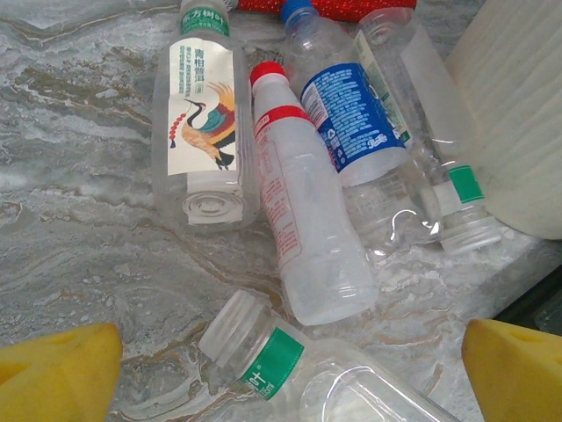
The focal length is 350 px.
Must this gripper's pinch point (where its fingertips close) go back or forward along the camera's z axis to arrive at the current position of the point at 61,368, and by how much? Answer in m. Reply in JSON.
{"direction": "back", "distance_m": 0.022}

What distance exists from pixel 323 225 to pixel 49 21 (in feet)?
0.94

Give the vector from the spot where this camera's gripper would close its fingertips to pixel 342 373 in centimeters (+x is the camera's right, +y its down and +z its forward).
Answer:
(2.7, 4.6, 7.8)

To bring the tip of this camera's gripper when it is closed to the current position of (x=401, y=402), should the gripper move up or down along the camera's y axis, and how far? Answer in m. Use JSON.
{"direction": "down", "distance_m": 0.060}

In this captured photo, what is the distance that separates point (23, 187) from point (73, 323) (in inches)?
3.87

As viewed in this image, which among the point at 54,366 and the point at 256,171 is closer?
the point at 54,366

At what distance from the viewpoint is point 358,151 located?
0.23 metres

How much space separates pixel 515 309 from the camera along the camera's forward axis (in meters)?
0.26

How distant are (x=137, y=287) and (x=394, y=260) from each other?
0.604ft

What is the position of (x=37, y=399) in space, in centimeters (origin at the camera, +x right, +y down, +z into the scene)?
(-4.7, 3.6, 6.5)

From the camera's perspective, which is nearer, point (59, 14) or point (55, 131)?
point (55, 131)

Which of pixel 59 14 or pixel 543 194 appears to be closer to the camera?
pixel 543 194

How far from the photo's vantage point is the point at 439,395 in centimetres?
23.0

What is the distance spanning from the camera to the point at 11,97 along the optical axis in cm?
25.0

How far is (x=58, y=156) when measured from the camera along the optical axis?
9.45 inches

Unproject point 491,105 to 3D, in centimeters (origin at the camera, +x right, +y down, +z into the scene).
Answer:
(15.6, -8.0, 25.8)

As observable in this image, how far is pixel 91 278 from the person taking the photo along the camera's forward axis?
214 millimetres

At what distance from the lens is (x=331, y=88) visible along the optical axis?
252 mm

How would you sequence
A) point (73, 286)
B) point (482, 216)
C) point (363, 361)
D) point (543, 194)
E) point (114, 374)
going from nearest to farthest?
point (114, 374) → point (363, 361) → point (73, 286) → point (482, 216) → point (543, 194)

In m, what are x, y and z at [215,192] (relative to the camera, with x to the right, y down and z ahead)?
(-0.038, -0.010, 0.190)

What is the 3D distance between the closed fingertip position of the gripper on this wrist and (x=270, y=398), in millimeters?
103

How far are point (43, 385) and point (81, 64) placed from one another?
11.14 inches

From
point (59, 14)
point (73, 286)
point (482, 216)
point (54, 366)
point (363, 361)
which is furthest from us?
point (59, 14)

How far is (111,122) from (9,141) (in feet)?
0.22

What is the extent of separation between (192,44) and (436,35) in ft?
0.97

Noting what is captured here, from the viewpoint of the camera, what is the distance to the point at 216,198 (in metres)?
0.20

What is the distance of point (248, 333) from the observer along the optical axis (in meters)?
0.18
